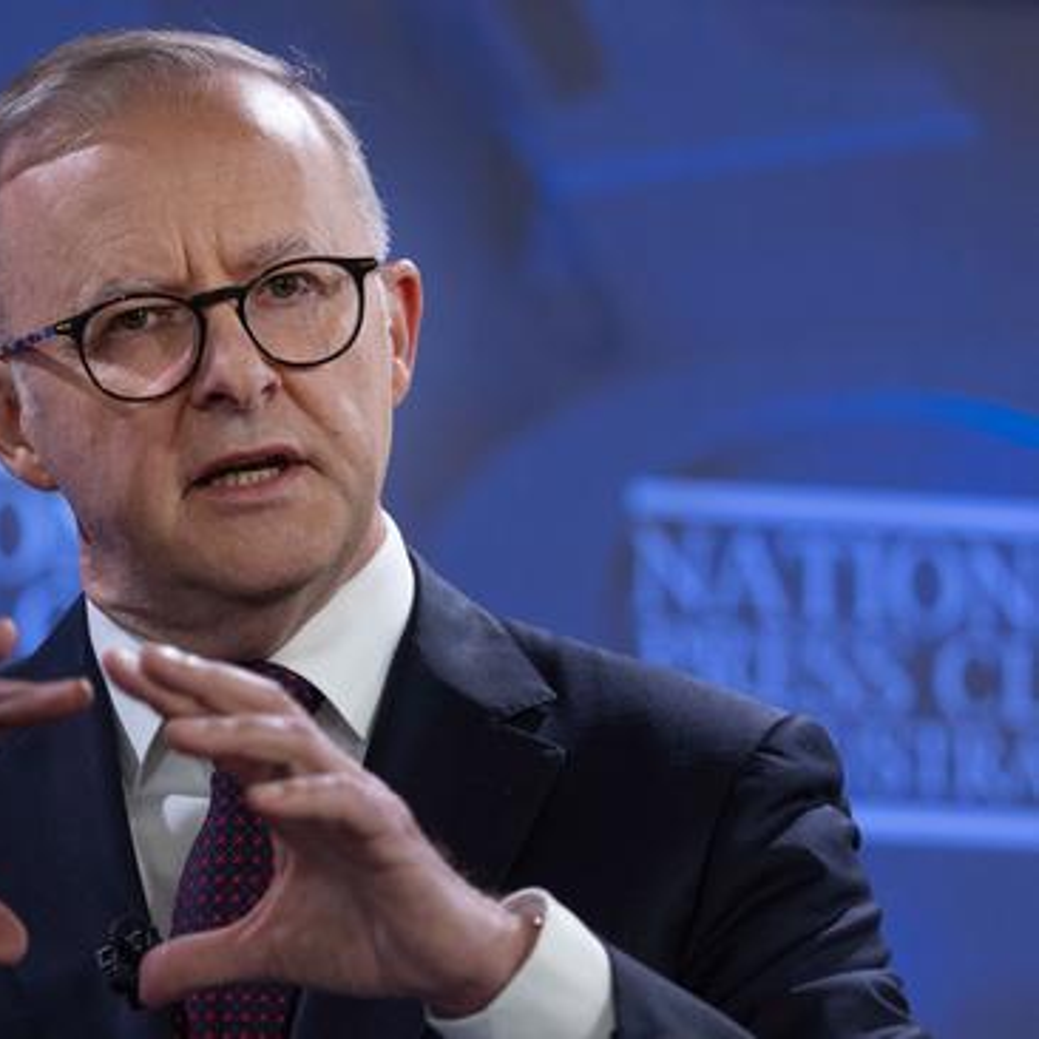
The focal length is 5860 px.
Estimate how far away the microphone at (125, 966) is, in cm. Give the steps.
Edges: (148, 922), (127, 1003)
Actual size across the line of sight ≈ 6.4 cm
Apparent size = sqrt((148 - 127)^2 + (1003 - 922)^2) = 84 px
Distance from the camera = focal length * actual size / apparent size = 5860 * 6.4 / 84 = 446.5 cm
